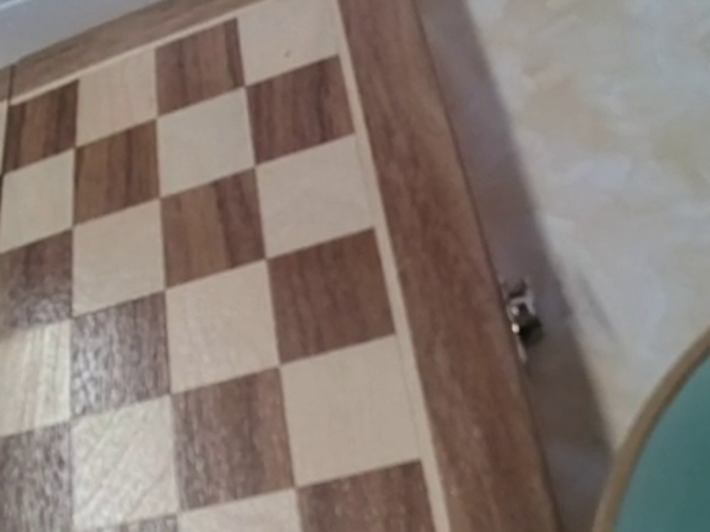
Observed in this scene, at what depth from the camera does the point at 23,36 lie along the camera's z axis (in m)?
0.30

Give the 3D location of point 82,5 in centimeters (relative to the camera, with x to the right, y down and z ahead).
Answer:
(-9.9, -9.6, 28.8)

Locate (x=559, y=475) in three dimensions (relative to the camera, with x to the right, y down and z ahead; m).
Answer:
(0.049, 0.050, 0.193)

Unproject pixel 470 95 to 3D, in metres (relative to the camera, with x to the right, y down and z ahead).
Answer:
(0.036, -0.052, 0.252)

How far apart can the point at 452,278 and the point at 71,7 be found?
0.18 metres

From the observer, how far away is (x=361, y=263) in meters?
0.21

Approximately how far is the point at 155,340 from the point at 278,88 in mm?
82

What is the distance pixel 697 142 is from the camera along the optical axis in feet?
0.73

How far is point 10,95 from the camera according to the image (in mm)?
281

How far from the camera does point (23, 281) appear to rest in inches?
9.37

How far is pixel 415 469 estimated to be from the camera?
0.18 metres

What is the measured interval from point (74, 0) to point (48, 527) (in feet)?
0.62

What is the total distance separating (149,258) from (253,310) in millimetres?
39

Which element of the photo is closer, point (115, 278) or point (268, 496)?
point (268, 496)

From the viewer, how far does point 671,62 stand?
0.24 m

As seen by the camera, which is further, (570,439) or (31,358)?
(31,358)

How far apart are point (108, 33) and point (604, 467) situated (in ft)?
0.70

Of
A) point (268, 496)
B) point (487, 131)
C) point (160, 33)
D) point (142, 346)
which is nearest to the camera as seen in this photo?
point (268, 496)

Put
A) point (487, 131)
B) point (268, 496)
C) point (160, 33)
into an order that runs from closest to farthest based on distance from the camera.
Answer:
point (268, 496) → point (487, 131) → point (160, 33)

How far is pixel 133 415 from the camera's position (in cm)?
20.7

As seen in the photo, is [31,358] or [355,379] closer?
[355,379]

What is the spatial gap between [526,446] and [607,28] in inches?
5.51

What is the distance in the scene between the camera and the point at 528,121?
241 millimetres
